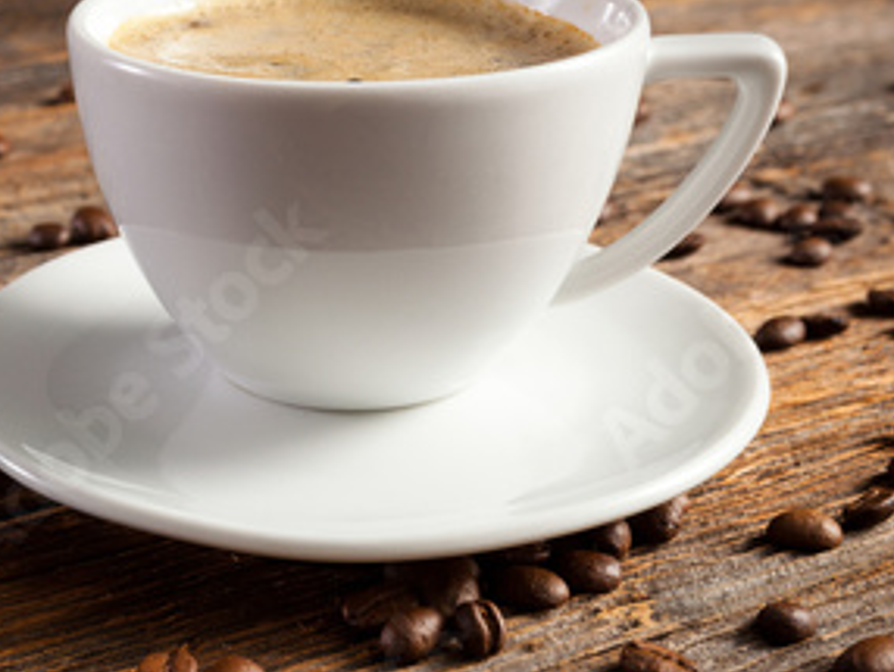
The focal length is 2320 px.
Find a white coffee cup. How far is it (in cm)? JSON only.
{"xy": [389, 179], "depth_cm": 36.5}
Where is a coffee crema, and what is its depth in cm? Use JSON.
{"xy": [348, 32], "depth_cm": 41.6}
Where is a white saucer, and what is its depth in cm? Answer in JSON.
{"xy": [351, 473], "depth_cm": 38.1}
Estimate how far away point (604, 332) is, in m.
0.422
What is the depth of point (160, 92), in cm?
37.0
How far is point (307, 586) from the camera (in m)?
0.377
